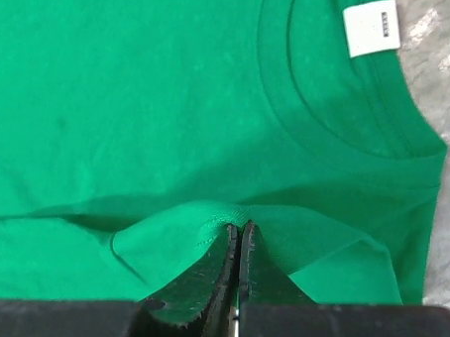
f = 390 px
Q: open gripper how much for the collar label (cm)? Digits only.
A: 3.1
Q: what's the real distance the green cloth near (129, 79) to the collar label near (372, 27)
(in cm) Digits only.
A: 16.9
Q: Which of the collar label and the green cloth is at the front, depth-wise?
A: collar label
